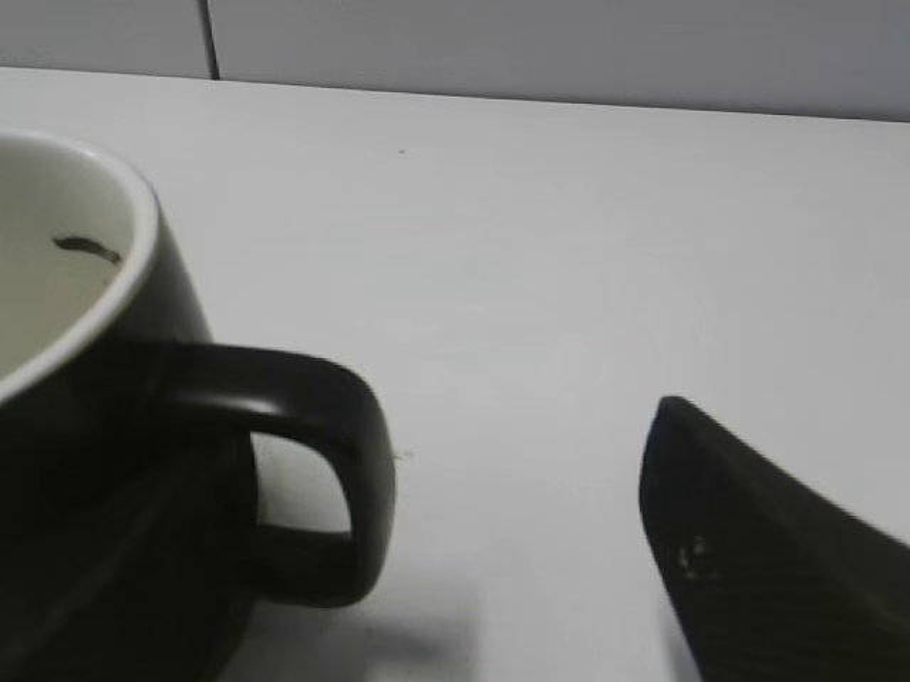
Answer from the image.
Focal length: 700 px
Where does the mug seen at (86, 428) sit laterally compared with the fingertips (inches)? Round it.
left by 2in
